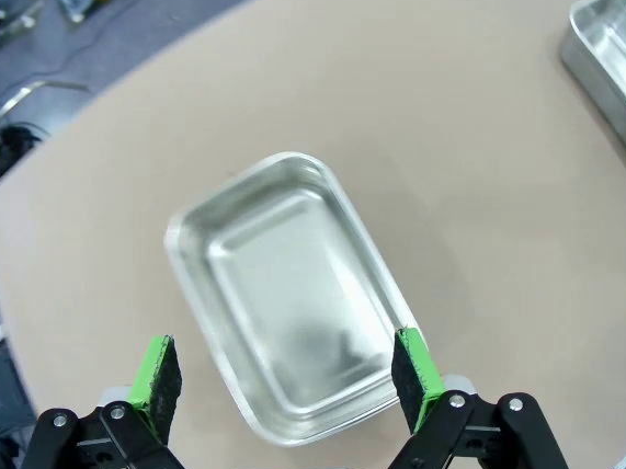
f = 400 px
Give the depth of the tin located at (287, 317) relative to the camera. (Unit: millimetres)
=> 314 millimetres.
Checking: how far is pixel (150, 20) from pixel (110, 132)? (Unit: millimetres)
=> 1400 millimetres.
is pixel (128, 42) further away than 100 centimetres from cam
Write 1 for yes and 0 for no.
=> 1
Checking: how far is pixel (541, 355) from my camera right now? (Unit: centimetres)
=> 28 centimetres.
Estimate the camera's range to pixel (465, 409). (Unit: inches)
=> 4 inches.
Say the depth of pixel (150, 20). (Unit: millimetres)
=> 1412 millimetres.
